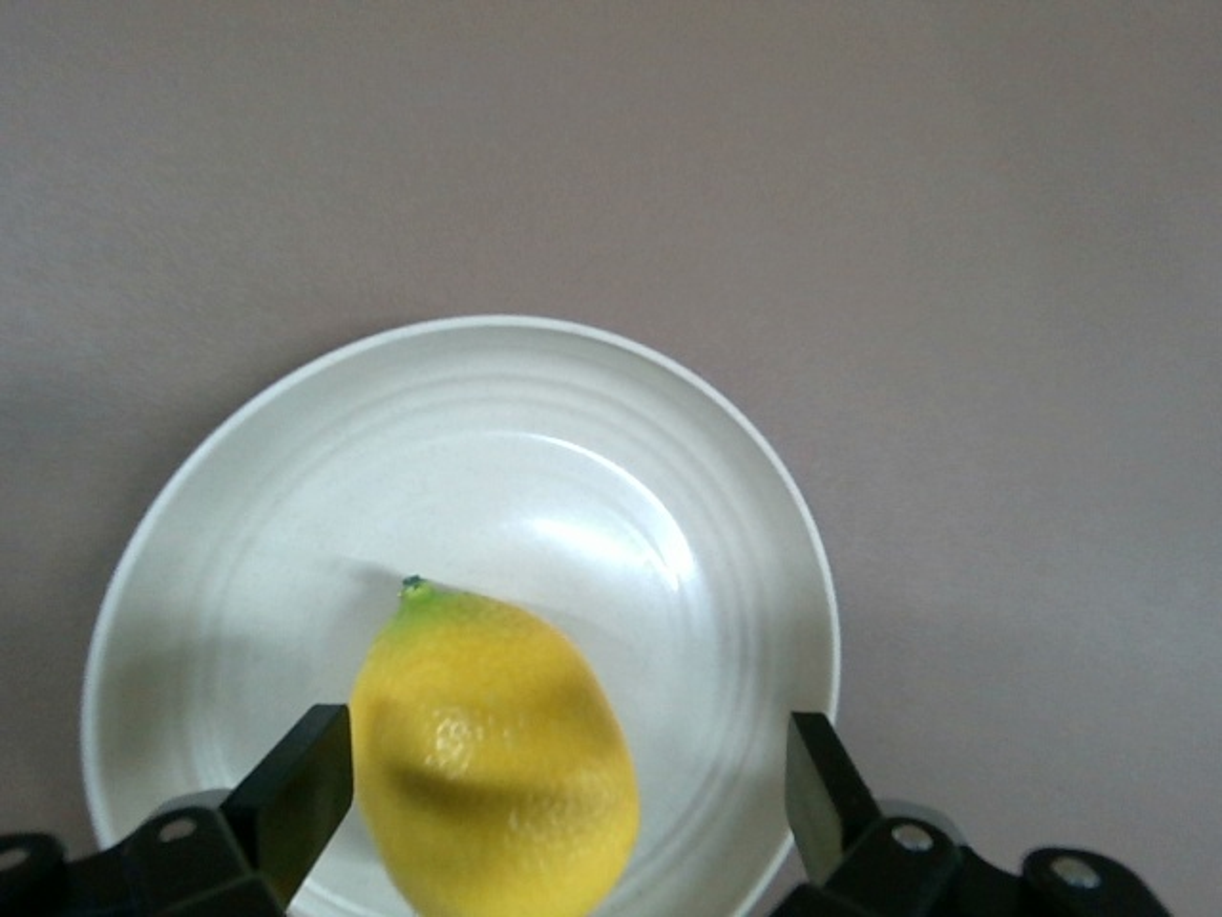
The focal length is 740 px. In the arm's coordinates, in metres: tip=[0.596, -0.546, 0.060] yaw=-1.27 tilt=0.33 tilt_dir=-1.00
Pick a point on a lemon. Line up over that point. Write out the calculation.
Lemon: pixel (501, 753)
Where the gripper would land: (570, 746)
Offset right in the picture: about -0.016 m
Offset up in the picture: about 0.003 m
Picture right, in the arm's axes = (cos(yaw), sin(yaw)) = (cos(-1.27), sin(-1.27)) = (0.296, -0.955)
Picture up, in the arm's axes = (-sin(yaw), cos(yaw)) = (0.955, 0.296)
Move = offset right * picture right + offset up * picture up = -0.016 * (0.296, -0.955) + 0.003 * (0.955, 0.296) = (-0.002, 0.016) m
Target = tip + move = (0.596, -0.546) + (-0.002, 0.016) = (0.594, -0.530) m
Length of the move = sqrt((-0.002)^2 + 0.016^2) = 0.016 m
Already lined up (within 0.02 m)? 0.016 < 0.02, so yes
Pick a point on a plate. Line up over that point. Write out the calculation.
Plate: pixel (631, 459)
Where the gripper would land: (570, 746)
Offset right in the picture: about 0.032 m
Offset up in the picture: about 0.064 m
Picture right, in the arm's axes = (cos(yaw), sin(yaw)) = (cos(-1.27), sin(-1.27)) = (0.296, -0.955)
Picture up, in the arm's axes = (-sin(yaw), cos(yaw)) = (0.955, 0.296)
Move = offset right * picture right + offset up * picture up = 0.032 * (0.296, -0.955) + 0.064 * (0.955, 0.296) = (0.071, -0.012) m
Target = tip + move = (0.596, -0.546) + (0.071, -0.012) = (0.667, -0.558) m
Length of the move = sqrt(0.071^2 + (-0.012)^2) = 0.072 m
Already lined up (within 0.02 m)? 0.072 >= 0.02, so no
